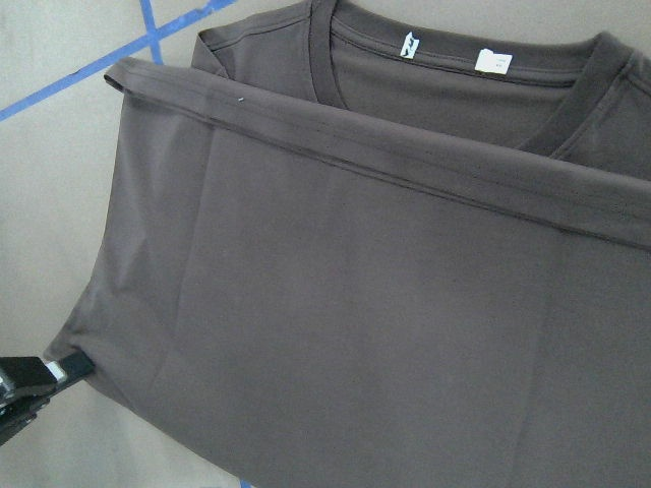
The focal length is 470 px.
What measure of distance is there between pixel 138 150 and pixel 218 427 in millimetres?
236

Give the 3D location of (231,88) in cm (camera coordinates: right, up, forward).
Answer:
(-7.2, 11.6, 35.5)

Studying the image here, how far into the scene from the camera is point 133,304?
1.331 ft

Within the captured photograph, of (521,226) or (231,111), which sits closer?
(521,226)

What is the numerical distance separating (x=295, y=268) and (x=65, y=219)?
0.240 metres

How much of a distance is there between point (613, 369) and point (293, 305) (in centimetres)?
20.6

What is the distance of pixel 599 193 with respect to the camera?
269 mm

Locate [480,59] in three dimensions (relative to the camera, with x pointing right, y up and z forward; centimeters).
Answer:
(9.4, 11.3, 28.9)

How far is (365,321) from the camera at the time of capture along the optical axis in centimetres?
32.4

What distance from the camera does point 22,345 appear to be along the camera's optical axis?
468 mm

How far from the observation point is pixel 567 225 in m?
0.277

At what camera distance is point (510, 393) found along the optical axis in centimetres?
29.4

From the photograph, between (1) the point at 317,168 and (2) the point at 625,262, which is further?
(1) the point at 317,168

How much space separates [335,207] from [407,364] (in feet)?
0.385

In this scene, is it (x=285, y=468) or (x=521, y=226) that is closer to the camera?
(x=521, y=226)

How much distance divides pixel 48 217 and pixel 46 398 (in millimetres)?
168

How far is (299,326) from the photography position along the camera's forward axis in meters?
0.344

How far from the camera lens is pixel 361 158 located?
1.046 ft

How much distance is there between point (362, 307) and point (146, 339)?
0.197 m

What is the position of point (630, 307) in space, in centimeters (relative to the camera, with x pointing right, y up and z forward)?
(17.2, -3.7, 26.7)

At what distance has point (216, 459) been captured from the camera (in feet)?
1.245

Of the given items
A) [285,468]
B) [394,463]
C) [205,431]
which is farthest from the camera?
[205,431]

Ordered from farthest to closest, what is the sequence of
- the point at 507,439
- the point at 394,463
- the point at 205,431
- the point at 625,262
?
the point at 205,431
the point at 394,463
the point at 507,439
the point at 625,262
